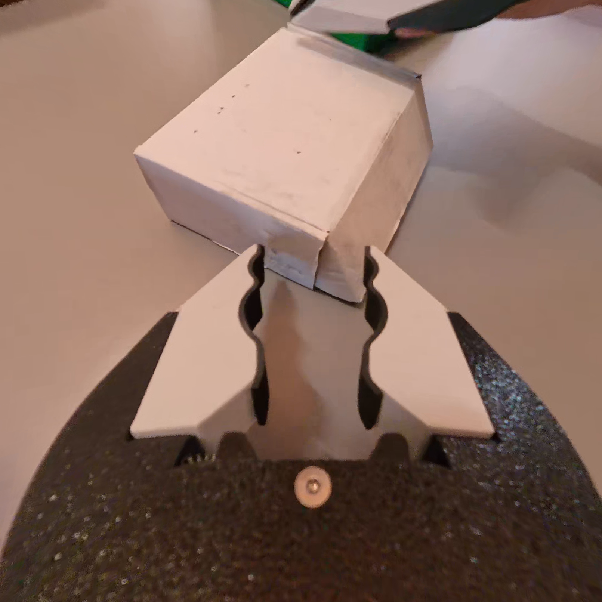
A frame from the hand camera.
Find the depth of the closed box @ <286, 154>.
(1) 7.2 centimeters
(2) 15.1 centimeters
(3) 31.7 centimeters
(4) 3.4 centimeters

2

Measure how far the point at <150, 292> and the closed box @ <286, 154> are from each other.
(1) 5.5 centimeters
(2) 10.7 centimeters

2

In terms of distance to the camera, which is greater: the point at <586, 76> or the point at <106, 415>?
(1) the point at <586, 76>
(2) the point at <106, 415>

1

